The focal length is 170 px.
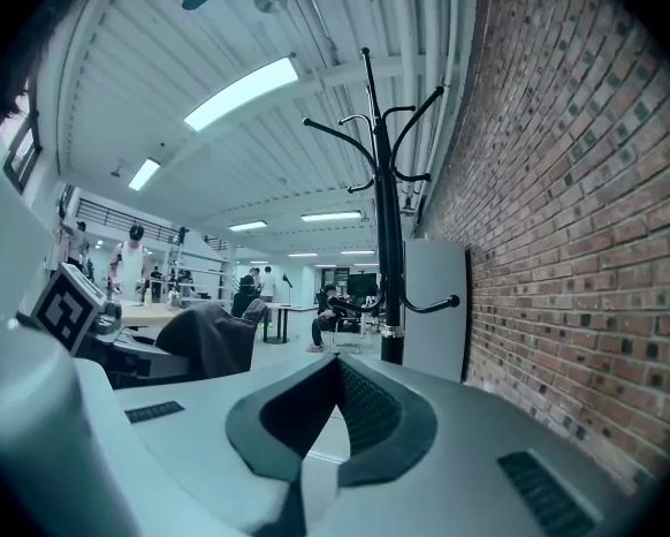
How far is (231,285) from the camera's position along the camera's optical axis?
433.0 centimetres

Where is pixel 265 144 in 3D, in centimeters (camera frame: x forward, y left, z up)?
(198.9, 96.5, 168.9)

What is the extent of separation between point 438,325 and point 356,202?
2842 millimetres

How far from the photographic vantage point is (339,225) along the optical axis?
4197 mm

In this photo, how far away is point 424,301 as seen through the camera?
121.9 cm

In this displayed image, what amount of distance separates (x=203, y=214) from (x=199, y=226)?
14.97 inches

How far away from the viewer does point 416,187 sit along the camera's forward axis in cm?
224.8

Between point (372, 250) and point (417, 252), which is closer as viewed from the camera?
point (417, 252)

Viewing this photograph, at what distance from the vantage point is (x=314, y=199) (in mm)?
3305

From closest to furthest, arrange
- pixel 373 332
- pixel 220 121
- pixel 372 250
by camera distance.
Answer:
pixel 220 121 → pixel 372 250 → pixel 373 332

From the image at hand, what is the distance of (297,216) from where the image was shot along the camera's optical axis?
3763 mm

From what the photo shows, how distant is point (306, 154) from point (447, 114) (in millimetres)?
1851

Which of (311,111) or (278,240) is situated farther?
(278,240)

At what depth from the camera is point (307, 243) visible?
4247 mm

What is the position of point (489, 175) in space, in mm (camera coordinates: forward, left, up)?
(812, -1003, 597)

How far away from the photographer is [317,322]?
302.1cm

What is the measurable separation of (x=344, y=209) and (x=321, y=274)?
1669 mm

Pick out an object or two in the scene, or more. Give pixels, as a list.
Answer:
- brick wall (592, 220)
